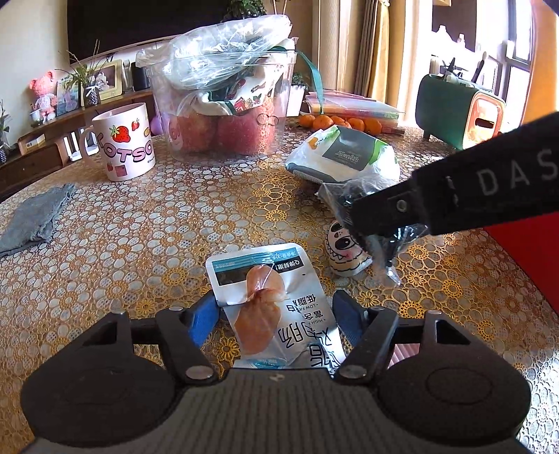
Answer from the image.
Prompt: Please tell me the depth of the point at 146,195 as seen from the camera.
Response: 10.9 inches

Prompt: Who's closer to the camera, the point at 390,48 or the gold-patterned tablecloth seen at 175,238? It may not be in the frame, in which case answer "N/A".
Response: The gold-patterned tablecloth seen at 175,238

